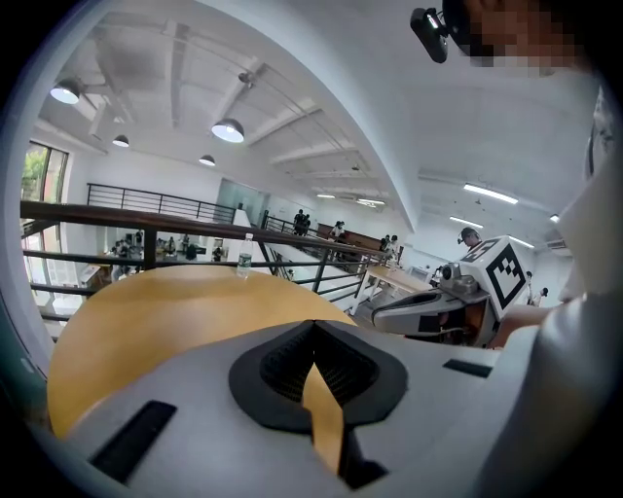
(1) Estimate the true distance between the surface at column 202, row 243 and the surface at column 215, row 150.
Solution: My estimate is 3.62 m.
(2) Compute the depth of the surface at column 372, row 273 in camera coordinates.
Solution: It's about 1.96 m away.
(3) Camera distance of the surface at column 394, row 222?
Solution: It's about 5.81 m away.
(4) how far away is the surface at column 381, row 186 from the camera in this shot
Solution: Looks like 5.03 m.
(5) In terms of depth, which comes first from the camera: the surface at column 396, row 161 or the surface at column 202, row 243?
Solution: Closer: the surface at column 396, row 161
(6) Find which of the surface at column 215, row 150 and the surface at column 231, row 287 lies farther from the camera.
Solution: That would be the surface at column 215, row 150.
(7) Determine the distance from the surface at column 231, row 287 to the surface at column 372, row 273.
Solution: Straight line: 1.82 m.
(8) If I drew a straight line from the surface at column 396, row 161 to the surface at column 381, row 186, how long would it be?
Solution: About 3.20 m apart.
